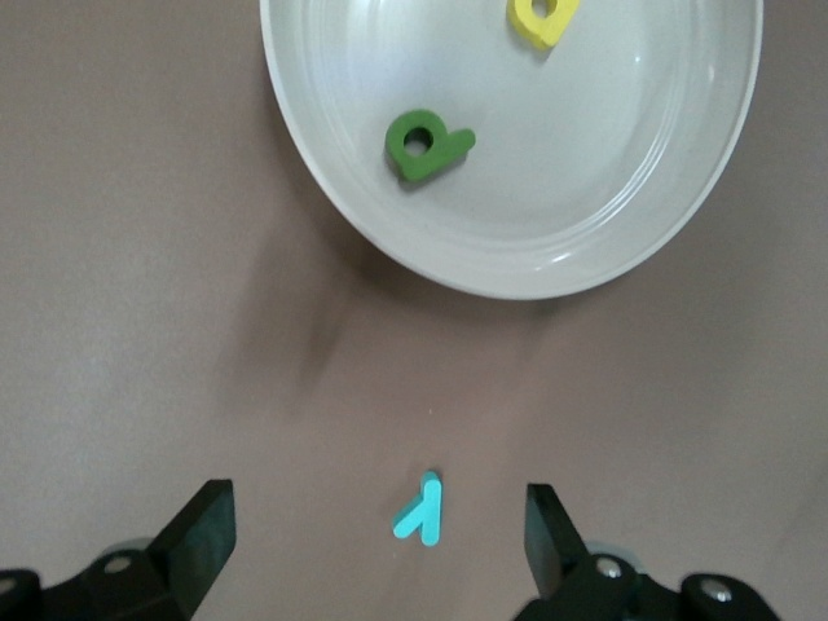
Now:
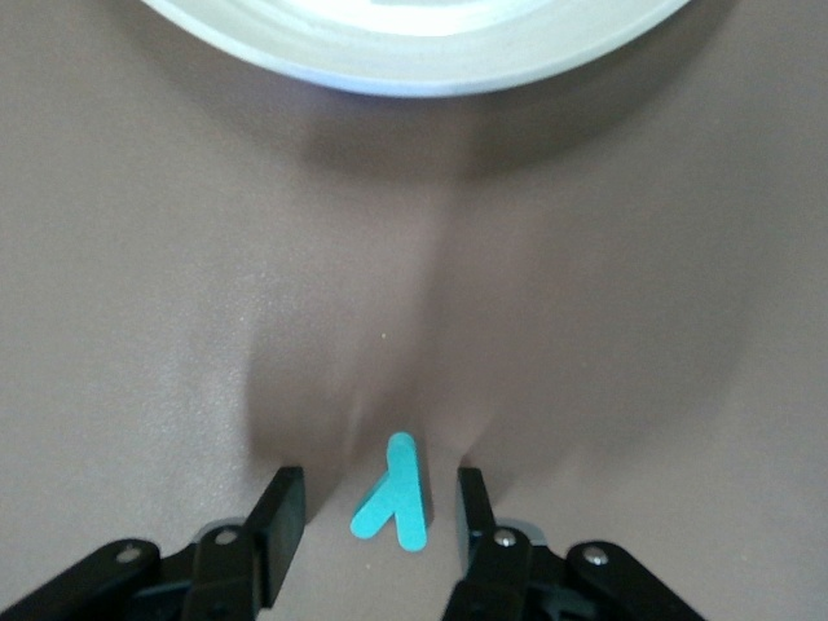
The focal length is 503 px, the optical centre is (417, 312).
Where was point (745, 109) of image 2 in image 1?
[649, 300]
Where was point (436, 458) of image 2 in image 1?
[449, 488]
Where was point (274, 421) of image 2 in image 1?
[352, 462]
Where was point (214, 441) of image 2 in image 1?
[308, 474]
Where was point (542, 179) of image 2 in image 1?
[538, 327]
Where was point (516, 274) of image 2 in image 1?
[514, 381]
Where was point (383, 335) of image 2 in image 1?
[430, 412]
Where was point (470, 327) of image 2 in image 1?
[482, 410]
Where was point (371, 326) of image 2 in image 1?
[424, 406]
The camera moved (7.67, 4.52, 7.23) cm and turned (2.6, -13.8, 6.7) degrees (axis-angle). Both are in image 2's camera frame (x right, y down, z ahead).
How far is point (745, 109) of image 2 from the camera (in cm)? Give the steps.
In image 1: (649, 300)
Lens distortion: small
Corrected for the turn = (649, 300) rotated by (-2.6, 13.8, -6.7) degrees = (815, 284)
Shift in y = 284 − 109 = 175 px
Pixels from centre = 284 − 312 = -28 px
Depth = (focal length × move down − pixels from centre × move ahead) / shift = (503 × 4.52 − (-28) × 7.23) / 175 = (2273.56 − (-202.44)) / 175 = 2476 / 175 = 14.1 cm
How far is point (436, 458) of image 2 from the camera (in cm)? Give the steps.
In image 1: (449, 488)
Lens distortion: small
Corrected for the turn = (449, 488) rotated by (-2.6, 13.8, -6.7) degrees = (600, 511)
Shift in x = 600 − 436 = 164 px
Pixels from centre = 600 − 417 = 183 px
Depth = (focal length × move right − pixels from centre × move ahead) / shift = (503 × 7.67 − 183 × 7.23) / 164 = (3858.01 − 1323.09) / 164 = 2534.92 / 164 = 15.5 cm
